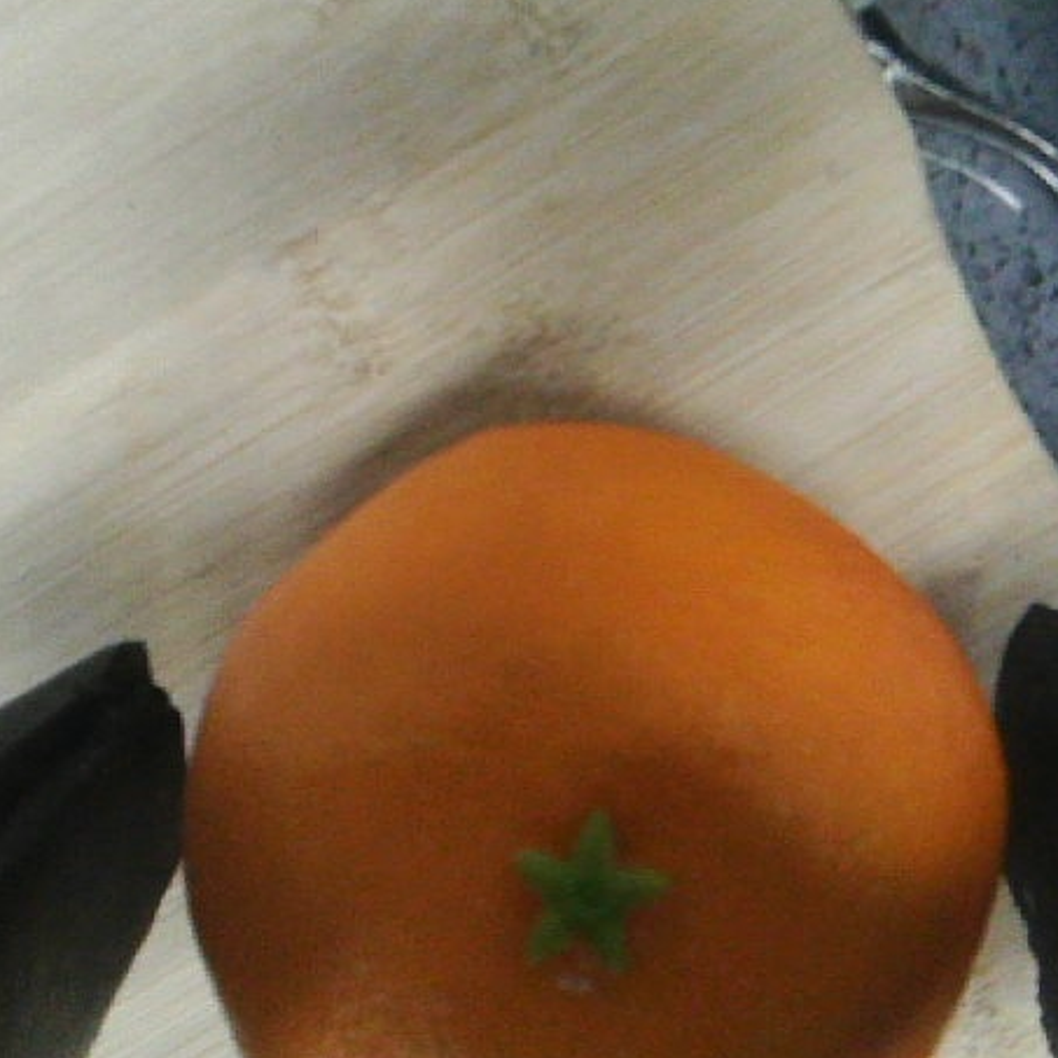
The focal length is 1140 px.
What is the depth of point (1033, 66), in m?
0.148
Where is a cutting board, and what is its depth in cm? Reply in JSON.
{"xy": [225, 246], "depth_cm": 13.5}
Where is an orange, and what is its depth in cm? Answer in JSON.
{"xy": [578, 631], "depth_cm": 8.7}
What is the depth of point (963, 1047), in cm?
14.3
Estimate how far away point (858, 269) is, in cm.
13.9
